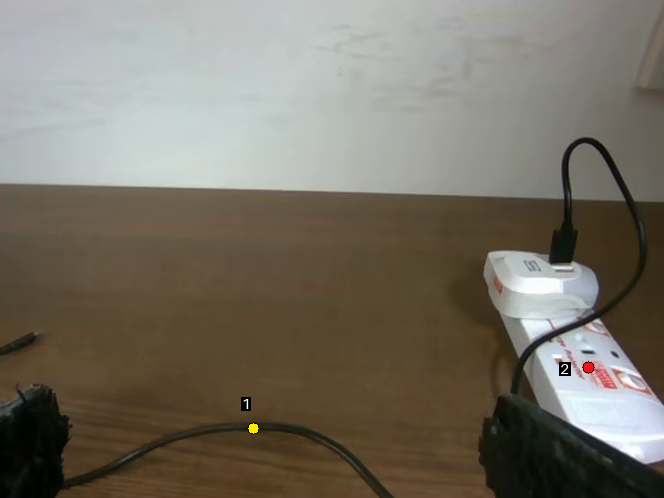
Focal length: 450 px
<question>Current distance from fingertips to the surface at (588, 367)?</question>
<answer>28.9 cm</answer>
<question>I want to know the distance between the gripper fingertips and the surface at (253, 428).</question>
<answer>21.5 cm</answer>
